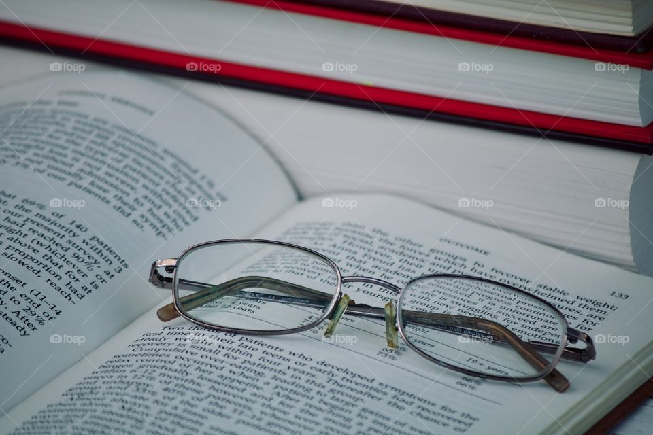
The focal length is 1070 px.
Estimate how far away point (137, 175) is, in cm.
36.1
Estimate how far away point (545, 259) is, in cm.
34.2
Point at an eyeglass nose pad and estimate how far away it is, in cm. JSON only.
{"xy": [337, 315], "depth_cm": 31.0}
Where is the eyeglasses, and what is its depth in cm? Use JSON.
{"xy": [418, 310], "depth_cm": 31.3}
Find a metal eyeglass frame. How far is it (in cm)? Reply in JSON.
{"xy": [367, 310], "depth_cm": 31.5}
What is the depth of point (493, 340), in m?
0.302
